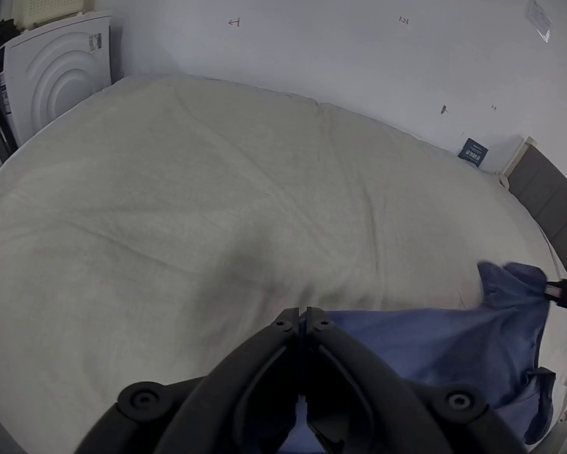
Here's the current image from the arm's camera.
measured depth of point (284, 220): 33.2 centimeters
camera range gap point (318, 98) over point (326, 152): 33.5 centimeters
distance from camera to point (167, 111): 48.9 centimeters
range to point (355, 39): 62.1 centimeters
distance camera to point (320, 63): 72.1 centimeters
